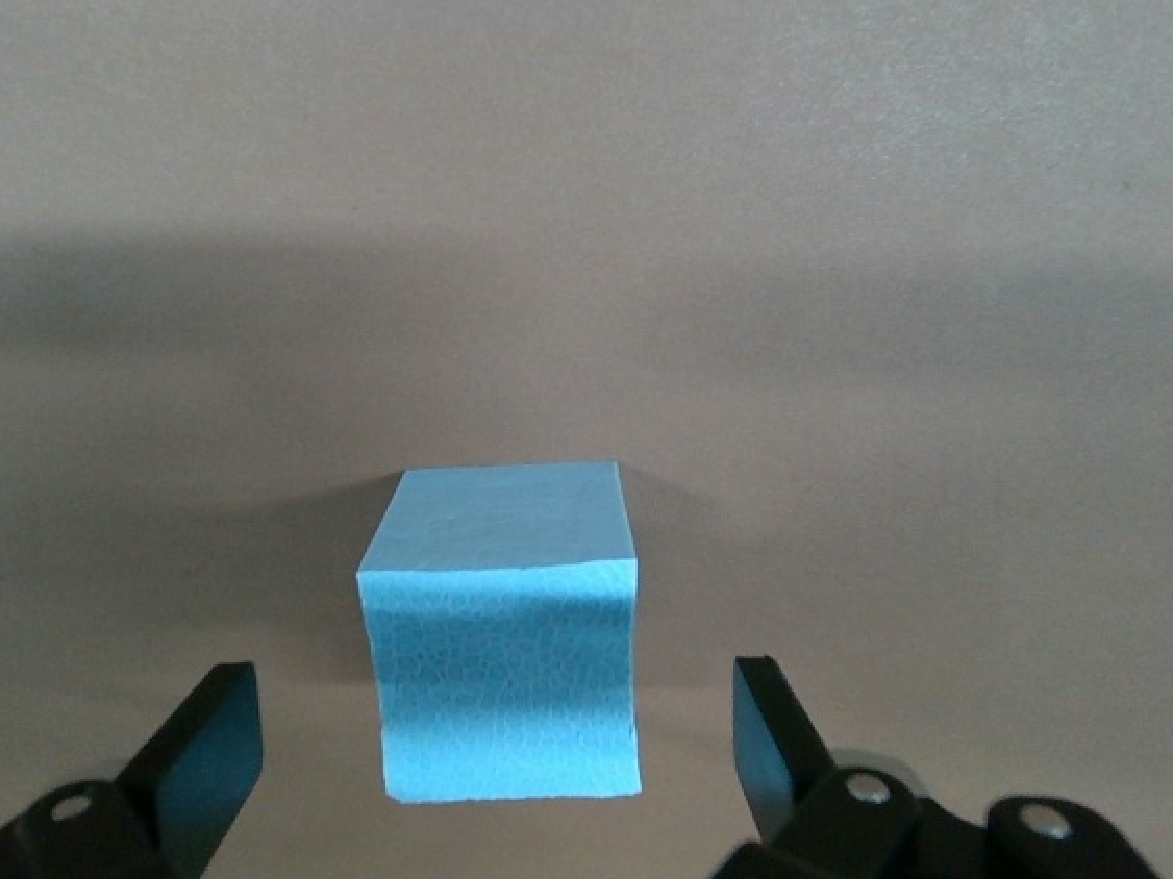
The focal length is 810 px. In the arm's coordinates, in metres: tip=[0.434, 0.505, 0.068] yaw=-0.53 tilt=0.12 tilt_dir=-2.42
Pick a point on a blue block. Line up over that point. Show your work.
Blue block: at (503, 632)
Going straight down, the gripper lands at: (499, 667)
Error right in the picture ≈ 0.001 m
Error up in the picture ≈ 0.009 m
Picture right, in the arm's axes = (cos(yaw), sin(yaw)) = (cos(-0.53), sin(-0.53)) = (0.863, -0.506)
Picture up, in the arm's axes = (-sin(yaw), cos(yaw)) = (0.506, 0.863)
Move = error right × picture right + error up × picture up = 0.001 × (0.863, -0.506) + 0.009 × (0.506, 0.863) = (0.005, 0.007) m
New position = tip + move = (0.434, 0.505) + (0.005, 0.007) = (0.439, 0.512) m
Length of the move = √(0.005² + 0.007²) = 0.009 m
Lined up already (within 0.02 m)? 0.009 < 0.02, so yes
